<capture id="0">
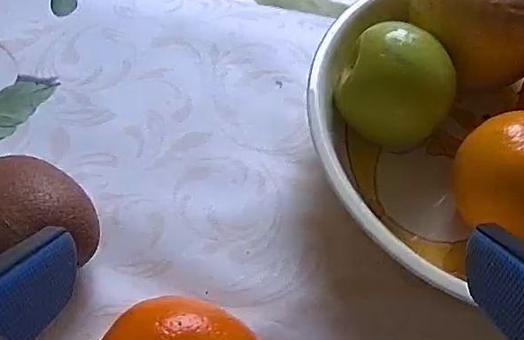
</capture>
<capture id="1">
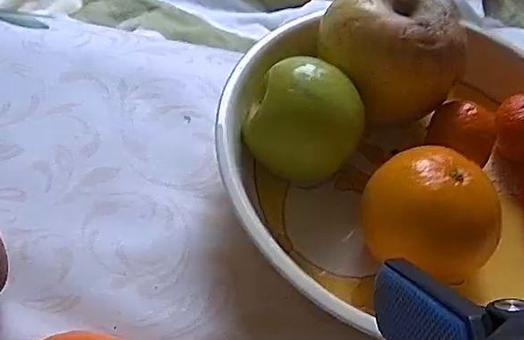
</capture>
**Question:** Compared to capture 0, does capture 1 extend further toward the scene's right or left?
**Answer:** Right.

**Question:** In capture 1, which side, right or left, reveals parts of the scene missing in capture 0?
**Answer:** Right.

